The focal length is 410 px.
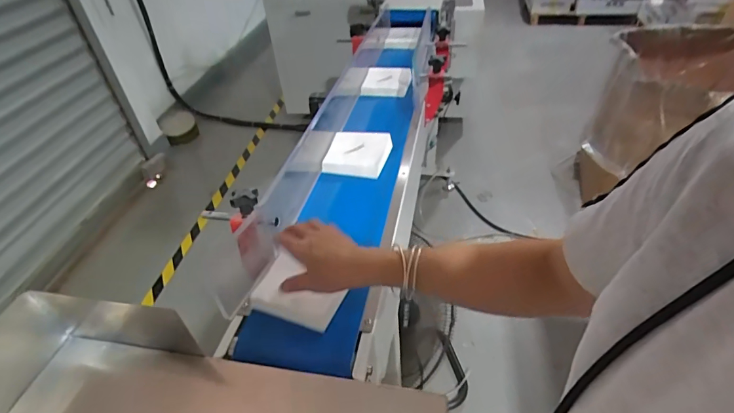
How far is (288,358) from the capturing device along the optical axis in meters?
0.540

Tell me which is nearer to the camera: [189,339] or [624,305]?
[624,305]

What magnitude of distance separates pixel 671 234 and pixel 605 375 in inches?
3.35

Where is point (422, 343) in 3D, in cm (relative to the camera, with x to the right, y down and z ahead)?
(17.2, 42.7, 128.0)

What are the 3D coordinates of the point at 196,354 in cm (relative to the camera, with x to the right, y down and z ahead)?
(-21.5, 18.7, 51.9)

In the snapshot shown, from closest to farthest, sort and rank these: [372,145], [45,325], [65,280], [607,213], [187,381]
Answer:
[607,213] < [187,381] < [45,325] < [372,145] < [65,280]

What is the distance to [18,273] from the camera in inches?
70.82

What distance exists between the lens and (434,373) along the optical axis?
4.177 ft

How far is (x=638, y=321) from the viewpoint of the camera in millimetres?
217

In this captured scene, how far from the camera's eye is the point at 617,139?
1589mm

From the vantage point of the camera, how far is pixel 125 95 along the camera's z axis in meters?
2.182

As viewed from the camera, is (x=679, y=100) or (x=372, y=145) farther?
(x=679, y=100)

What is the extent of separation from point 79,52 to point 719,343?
81.73 inches

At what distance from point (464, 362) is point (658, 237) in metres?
1.210

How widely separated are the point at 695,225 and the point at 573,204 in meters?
1.997

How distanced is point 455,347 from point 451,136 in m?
1.351

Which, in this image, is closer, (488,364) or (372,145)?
(372,145)

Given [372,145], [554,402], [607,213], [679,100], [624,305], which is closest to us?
[624,305]

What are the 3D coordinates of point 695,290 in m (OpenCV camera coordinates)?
(0.156, 0.040, 0.196)

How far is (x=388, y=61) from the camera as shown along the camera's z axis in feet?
3.983

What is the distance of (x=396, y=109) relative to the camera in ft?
3.419

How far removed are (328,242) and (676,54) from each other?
1.989m

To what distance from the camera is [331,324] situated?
541 millimetres
